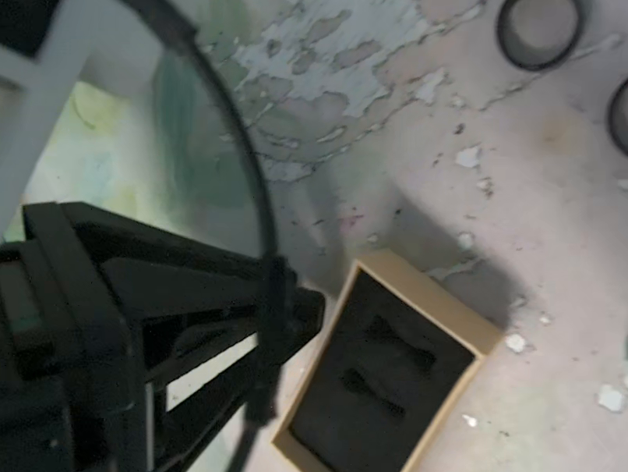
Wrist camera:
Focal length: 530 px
How far is the tan box located at (414, 288) from me, looking through this camera, in mm? Roughly is fine. Digits only.
168
Let's figure out how wide the black foam insert located at (393, 366) is. Measure in mm. Roughly is fine. Digits only.
41
Can you tell how far the black foam insert located at (393, 366) is from the camera, in mm? Roughly is fine. Digits only.
169
